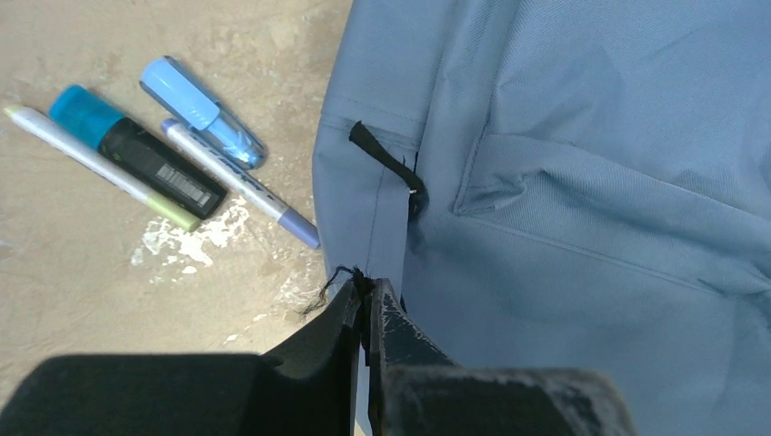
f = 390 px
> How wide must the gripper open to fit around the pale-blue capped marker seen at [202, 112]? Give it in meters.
Roughly 0.024 m
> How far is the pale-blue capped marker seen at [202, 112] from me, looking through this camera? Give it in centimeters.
Roughly 23.7 cm
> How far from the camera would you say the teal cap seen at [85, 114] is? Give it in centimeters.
Roughly 22.5 cm
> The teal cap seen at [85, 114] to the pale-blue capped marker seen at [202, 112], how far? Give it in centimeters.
Roughly 6.4 cm
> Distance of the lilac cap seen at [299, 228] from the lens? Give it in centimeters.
Roughly 25.4 cm
